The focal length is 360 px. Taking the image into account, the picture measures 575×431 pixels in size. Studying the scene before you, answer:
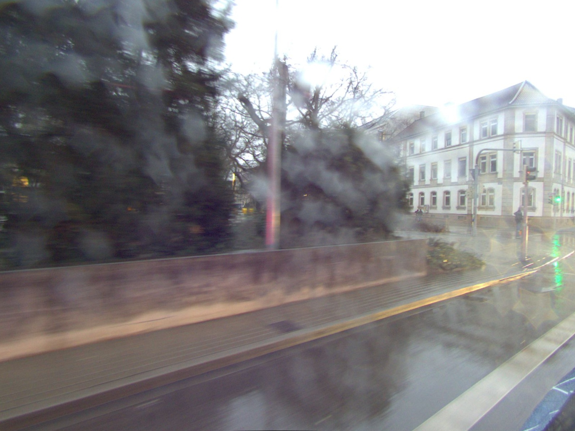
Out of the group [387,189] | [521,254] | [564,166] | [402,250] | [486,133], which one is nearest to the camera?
[402,250]

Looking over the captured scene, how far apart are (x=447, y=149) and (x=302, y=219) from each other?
44.5m

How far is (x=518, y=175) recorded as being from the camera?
122ft

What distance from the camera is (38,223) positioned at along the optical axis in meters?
5.15

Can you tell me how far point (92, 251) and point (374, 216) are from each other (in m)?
6.03

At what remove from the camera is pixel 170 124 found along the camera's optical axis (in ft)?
18.9

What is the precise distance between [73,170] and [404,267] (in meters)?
6.25

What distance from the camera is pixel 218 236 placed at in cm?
733

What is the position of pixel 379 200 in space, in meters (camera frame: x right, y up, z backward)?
(2.18, 0.34, -8.55)

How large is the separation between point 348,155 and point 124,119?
4.66 meters

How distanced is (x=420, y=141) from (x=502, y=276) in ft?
155

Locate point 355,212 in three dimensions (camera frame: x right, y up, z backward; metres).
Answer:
(1.53, 0.06, -8.09)

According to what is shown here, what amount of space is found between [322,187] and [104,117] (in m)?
4.62

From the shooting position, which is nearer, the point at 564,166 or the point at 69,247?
the point at 69,247

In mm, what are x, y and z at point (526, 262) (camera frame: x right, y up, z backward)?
(7492, -1425, -11418)

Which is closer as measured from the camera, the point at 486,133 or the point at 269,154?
the point at 269,154

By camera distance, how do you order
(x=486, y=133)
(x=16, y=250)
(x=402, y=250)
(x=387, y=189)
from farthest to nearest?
(x=486, y=133), (x=387, y=189), (x=402, y=250), (x=16, y=250)

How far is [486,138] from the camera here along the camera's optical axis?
4045cm

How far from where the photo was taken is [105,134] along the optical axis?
207 inches

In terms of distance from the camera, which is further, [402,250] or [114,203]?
[402,250]

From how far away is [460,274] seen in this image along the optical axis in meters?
9.20

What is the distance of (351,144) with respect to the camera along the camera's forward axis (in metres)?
8.73

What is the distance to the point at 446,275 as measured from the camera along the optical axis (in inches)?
333
